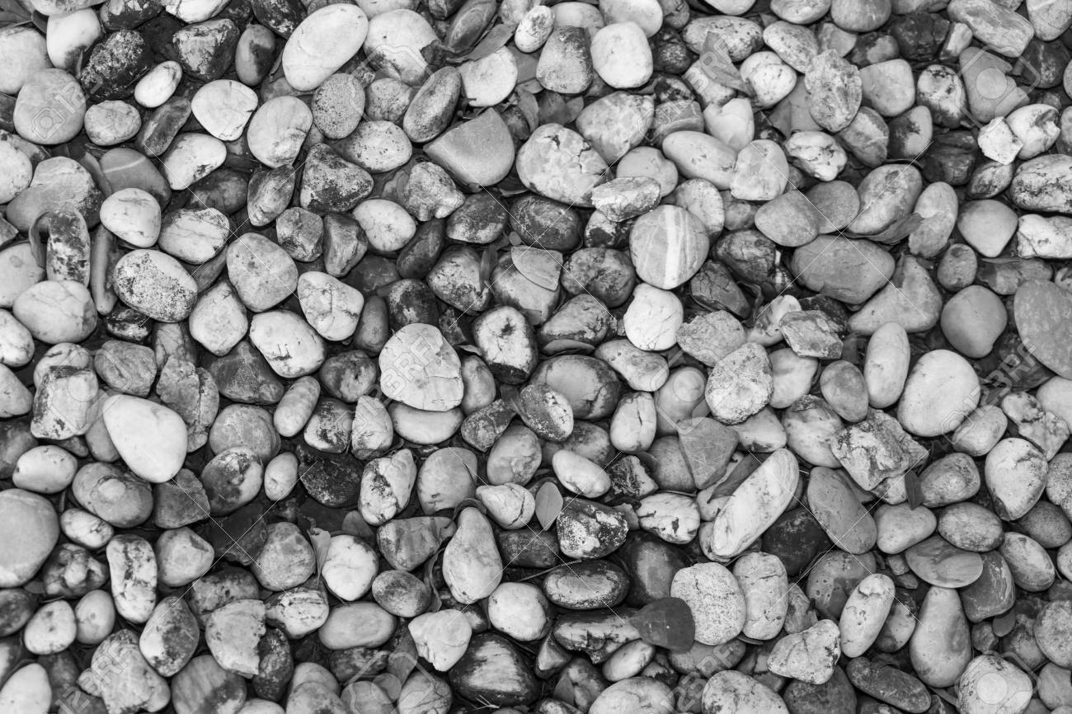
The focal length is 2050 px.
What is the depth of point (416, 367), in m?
1.186
